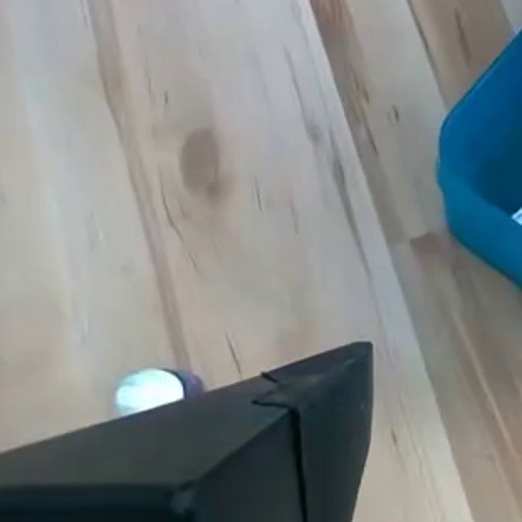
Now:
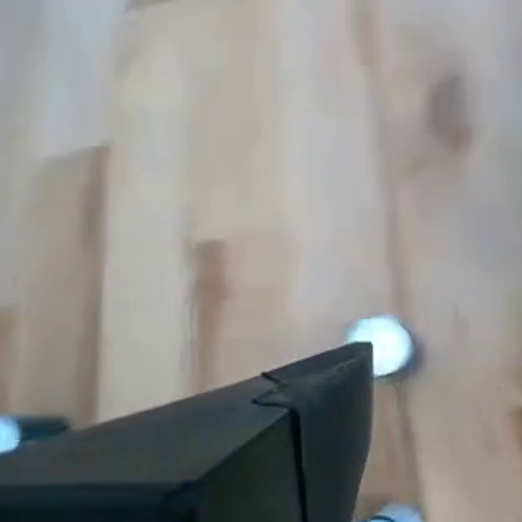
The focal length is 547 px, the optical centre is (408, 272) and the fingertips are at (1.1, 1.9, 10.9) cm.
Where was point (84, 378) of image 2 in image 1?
out of view
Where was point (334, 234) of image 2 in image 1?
[101, 292]
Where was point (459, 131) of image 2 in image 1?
[215, 183]
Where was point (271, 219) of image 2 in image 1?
[29, 286]
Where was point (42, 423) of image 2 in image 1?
out of view
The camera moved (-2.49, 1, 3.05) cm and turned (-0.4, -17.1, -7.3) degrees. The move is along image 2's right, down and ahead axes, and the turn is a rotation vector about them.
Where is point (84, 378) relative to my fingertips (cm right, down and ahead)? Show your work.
Match in image 1: out of view, so can't triangulate
Depth ≈ 22.2 cm
Right of the camera ≈ -13.3 cm
Down from the camera ≈ 4.3 cm
From the fingertips = (right, down, depth) - fingertips = (-13.3, 4.3, 22.2) - (1.1, 1.9, 10.9) = (-14.4, 2.4, 11.3) cm
Between the fingers? no
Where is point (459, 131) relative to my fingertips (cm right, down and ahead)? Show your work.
Match in image 1: (215, 183)
Lens distortion: small
Corrected for the turn = (215, 183) rotated by (0.4, 17.1, 7.3) degrees = (397, 171)
Parallax in x = 397 - 459 = -62 px
Pixels from centre = 397 - 408 = -11 px
Depth = (focal length * move right - pixels from centre * move ahead) / parallax = (547 * (-2.49) - (-11) * 3.05) / (-62) = (-1362.03 - (-33.55)) / (-62) = -1328.48 / (-62) = 21.4 cm
Right of the camera = (x - centre x) * depth / focal length = (459 - 408) * 21.4 / 547 = 2.0 cm
Down from the camera = (y - centre y) * depth / focal length = (131 - 272) * 21.4 / 547 = -5.5 cm
From the fingertips = (right, down, depth) - fingertips = (2.0, -5.5, 21.4) - (1.1, 1.9, 10.9) = (0.9, -7.4, 10.5) cm
Between the fingers? no
